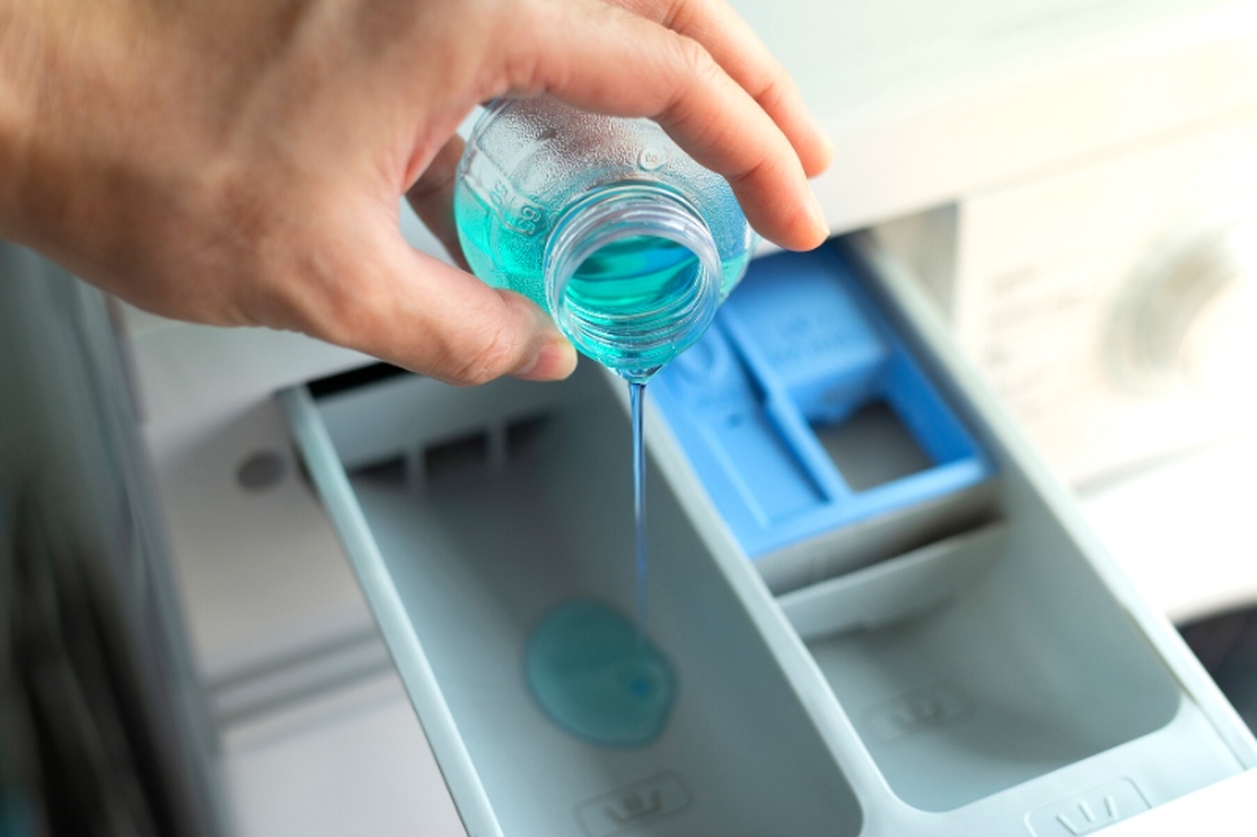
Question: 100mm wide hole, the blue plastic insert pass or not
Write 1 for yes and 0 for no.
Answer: 1

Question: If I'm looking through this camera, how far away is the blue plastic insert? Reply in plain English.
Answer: Along the camera's viewing axis, the blue plastic insert is 461mm out.

